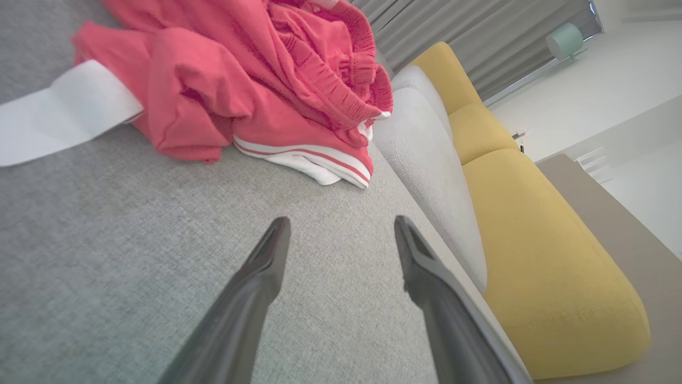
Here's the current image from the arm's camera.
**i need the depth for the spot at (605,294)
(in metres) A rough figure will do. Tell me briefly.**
Seen from the camera, the spot at (605,294) lies at a depth of 0.65 m.

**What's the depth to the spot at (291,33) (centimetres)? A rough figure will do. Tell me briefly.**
Looking through the camera, the spot at (291,33) is about 16 cm away.

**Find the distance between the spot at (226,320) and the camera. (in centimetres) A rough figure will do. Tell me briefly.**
The camera is separated from the spot at (226,320) by 6 cm.

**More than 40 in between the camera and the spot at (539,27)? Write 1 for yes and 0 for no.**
1

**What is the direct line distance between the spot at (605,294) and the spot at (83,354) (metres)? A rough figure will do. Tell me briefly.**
From the spot at (605,294) to the spot at (83,354) it is 0.98 m.

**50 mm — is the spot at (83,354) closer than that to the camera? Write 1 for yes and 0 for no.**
0

